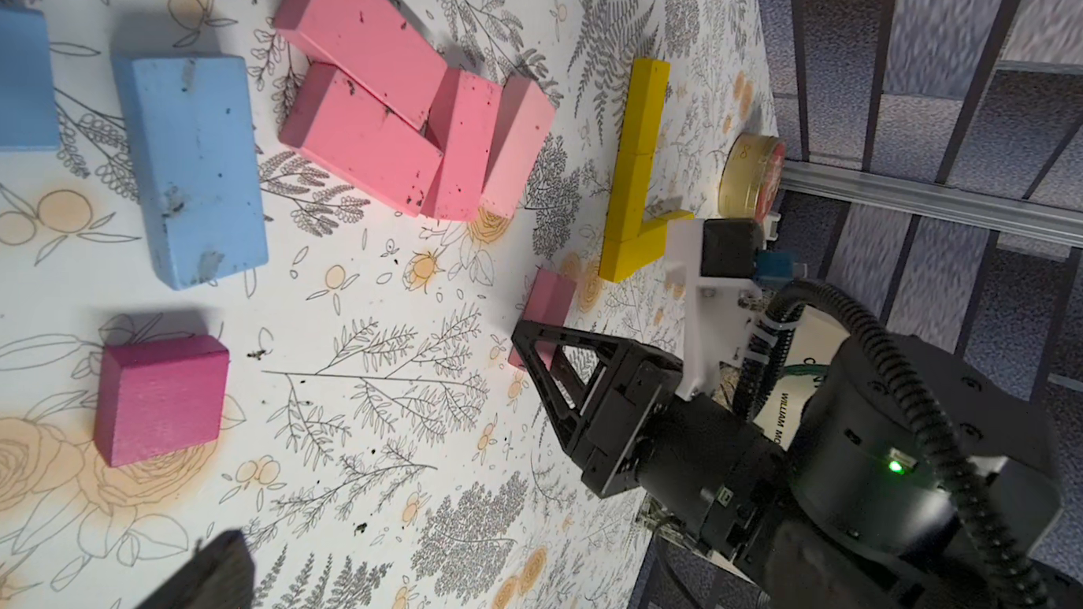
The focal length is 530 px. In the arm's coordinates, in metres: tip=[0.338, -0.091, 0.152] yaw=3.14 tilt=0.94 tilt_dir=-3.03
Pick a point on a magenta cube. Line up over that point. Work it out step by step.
Magenta cube: at (161, 399)
Going straight down, the gripper lands at: (169, 325)
Gap right in the image ≈ -0.011 m
Gap up in the image ≈ -0.014 m
Image right, in the arm's axes = (cos(yaw), sin(yaw)) = (cos(3.14), sin(3.14)) = (-1.000, 0.002)
Image up, in the arm's axes = (-sin(yaw), cos(yaw)) = (-0.002, -1.000)
Move = gap right × image right + gap up × image up = -0.011 × (-1.000, 0.002) + (-0.014) × (-0.002, -1.000) = (0.011, 0.014) m
Goal = tip + move = (0.338, -0.091) + (0.011, 0.014) = (0.349, -0.077) m
Length of the move = √(0.011² + 0.014²) = 0.018 m
Lined up to begin with (within 0.02 m)? 0.018 < 0.02, so yes
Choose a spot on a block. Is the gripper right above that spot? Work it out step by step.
Block: at (550, 295)
Going straight down, the gripper lands at: (169, 325)
Gap right in the image ≈ 0.202 m
Gap up in the image ≈ -0.067 m (as if seen from straight overhead; perspective puts the point's pixel above the landing spot)
Image right, in the arm's axes = (cos(yaw), sin(yaw)) = (cos(3.14), sin(3.14)) = (-1.000, 0.002)
Image up, in the arm's axes = (-sin(yaw), cos(yaw)) = (-0.002, -1.000)
Move = gap right × image right + gap up × image up = 0.202 × (-1.000, 0.002) + (-0.067) × (-0.002, -1.000) = (-0.202, 0.067) m
Goal = tip + move = (0.338, -0.091) + (-0.202, 0.067) = (0.136, -0.024) m
Length of the move = √((-0.202)² + 0.067²) = 0.213 m
Lined up (within 0.02 m)? 0.213 ≥ 0.02, so no
